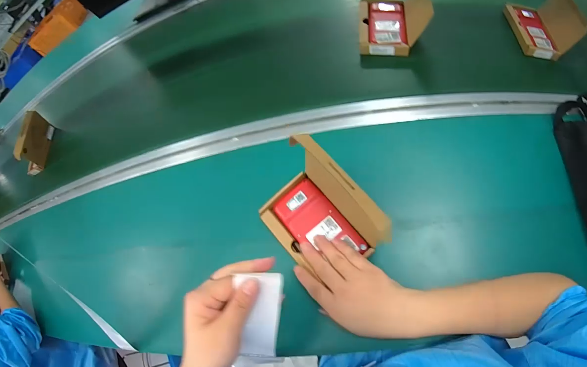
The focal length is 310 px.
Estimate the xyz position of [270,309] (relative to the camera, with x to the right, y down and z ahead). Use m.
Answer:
(-0.021, 0.107, 0.247)

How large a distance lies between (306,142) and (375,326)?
0.203 meters

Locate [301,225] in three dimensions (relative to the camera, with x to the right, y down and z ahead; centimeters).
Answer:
(1.0, 5.2, 37.5)

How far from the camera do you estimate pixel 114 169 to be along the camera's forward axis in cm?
52.5

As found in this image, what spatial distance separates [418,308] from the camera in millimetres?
275

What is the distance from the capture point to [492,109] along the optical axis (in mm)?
384

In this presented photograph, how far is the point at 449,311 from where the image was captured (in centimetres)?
26.3

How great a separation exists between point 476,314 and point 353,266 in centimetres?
14.7

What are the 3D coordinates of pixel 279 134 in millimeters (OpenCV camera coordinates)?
(-20, -71, 441)

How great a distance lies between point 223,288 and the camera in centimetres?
23.6

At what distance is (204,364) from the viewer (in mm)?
211

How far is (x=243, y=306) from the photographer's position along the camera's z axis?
0.233 meters

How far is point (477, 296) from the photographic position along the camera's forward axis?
0.857 ft

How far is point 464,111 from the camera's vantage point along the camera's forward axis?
0.395 m
